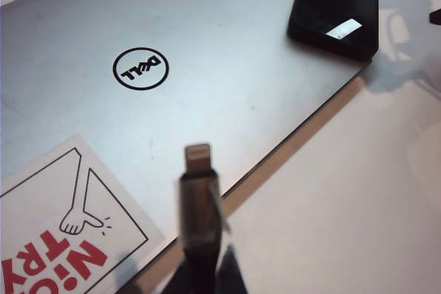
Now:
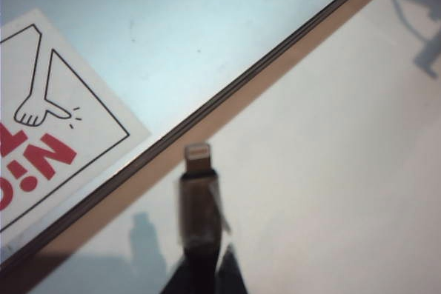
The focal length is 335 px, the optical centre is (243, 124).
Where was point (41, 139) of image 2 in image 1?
[80, 245]
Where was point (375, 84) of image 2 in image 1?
[346, 181]
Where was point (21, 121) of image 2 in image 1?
[65, 231]
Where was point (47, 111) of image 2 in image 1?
[84, 221]
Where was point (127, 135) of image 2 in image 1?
[146, 239]
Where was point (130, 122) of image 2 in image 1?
[149, 228]
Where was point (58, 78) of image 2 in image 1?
[93, 193]
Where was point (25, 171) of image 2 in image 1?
[68, 273]
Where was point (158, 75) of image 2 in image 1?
[171, 186]
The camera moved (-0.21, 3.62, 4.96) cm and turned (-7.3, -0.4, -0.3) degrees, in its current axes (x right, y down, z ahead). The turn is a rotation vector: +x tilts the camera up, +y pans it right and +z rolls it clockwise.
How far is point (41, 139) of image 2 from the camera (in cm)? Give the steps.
In image 1: (80, 245)
Lens distortion: small
Corrected for the turn = (80, 245) rotated by (7.3, 0.4, 0.3) degrees = (88, 198)
Parallax in y = 198 - 139 = 59 px
Pixels from centre = 198 - 124 = 74 px
Depth = (focal length * move down - pixels from centre * move ahead) / parallax = (335 * 3.62 - 74 * 4.96) / 59 = (1212.7 - 367.04) / 59 = 845.66 / 59 = 14.3 cm
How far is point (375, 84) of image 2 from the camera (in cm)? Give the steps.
In image 1: (346, 181)
Lens distortion: small
Corrected for the turn = (346, 181) rotated by (7.3, 0.4, 0.3) degrees = (347, 138)
Parallax in y = 138 - 84 = 54 px
Pixels from centre = 138 - 124 = 14 px
Depth = (focal length * move down - pixels from centre * move ahead) / parallax = (335 * 3.62 - 14 * 4.96) / 54 = (1212.7 - 69.44) / 54 = 1143.26 / 54 = 21.2 cm
